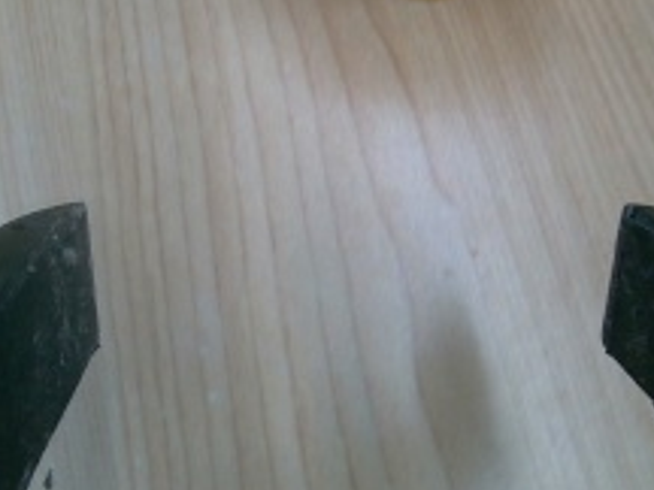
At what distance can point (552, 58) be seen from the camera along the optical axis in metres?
0.17

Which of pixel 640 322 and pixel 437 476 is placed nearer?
pixel 640 322

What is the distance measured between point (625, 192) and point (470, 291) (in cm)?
4.6

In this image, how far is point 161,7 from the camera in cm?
16.9

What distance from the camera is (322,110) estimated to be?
16.4 centimetres

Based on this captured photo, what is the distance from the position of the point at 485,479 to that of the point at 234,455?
5.5cm

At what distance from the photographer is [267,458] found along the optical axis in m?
0.15

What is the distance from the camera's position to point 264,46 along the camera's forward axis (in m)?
0.17

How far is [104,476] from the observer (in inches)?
5.67

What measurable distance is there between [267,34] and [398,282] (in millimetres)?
72

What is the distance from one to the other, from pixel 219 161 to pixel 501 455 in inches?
3.66

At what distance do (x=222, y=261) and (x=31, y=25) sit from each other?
0.08 meters

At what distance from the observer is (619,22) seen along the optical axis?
0.17 metres

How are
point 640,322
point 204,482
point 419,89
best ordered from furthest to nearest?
1. point 419,89
2. point 204,482
3. point 640,322

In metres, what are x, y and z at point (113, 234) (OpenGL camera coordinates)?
(-0.051, 0.003, -0.156)

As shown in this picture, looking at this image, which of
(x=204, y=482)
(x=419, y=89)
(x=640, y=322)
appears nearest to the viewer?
(x=640, y=322)

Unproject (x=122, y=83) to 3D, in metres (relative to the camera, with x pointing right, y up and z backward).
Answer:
(-0.052, 0.041, -0.164)

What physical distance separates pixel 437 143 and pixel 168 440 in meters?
0.09

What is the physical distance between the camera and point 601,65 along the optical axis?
0.554 feet

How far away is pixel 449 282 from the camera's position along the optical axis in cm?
15.5

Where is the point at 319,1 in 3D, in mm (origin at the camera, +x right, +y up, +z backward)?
(-2, 65, -170)

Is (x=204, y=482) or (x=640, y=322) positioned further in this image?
(x=204, y=482)

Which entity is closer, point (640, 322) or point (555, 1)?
point (640, 322)
